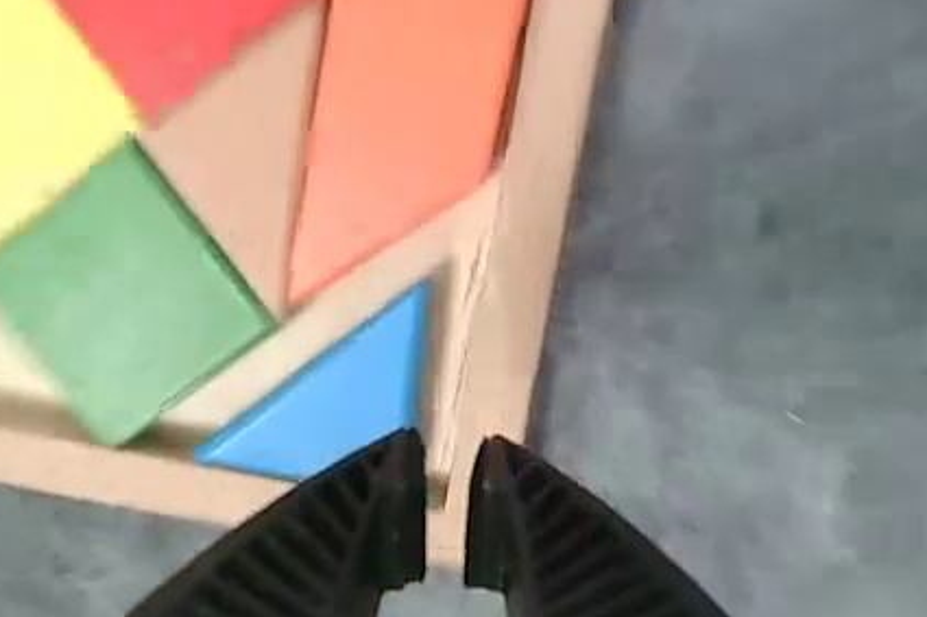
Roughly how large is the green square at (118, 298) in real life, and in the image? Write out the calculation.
Real size: about 3.5 cm
Edge pixels: (45, 210), (193, 388)
Size in pixels = sqrt((193 - 45)^2 + (388 - 210)^2) = 231 px
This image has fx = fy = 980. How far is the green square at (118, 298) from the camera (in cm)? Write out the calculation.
Depth = focal length * real size / size in pixels = 980 * 3.5 / 231 = 14.8 cm
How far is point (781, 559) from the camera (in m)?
0.16
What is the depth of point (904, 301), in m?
0.15
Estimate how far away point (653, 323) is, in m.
0.15
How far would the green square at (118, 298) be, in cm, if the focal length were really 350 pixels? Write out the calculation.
Depth = focal length * real size / size in pixels = 350 * 3.5 / 231 = 5.3 cm
